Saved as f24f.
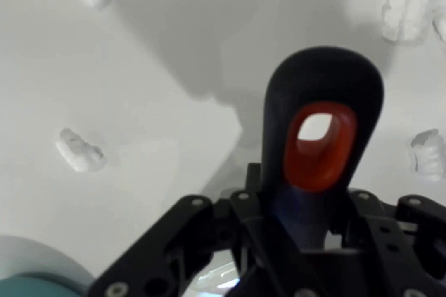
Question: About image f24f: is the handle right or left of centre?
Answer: right

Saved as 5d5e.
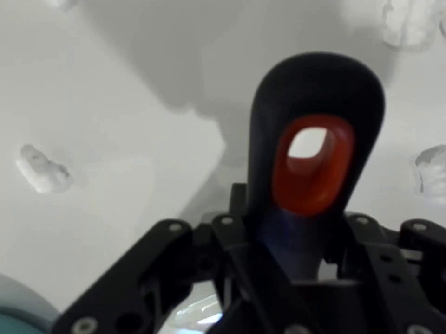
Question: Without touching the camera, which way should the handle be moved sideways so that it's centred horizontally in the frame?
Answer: left

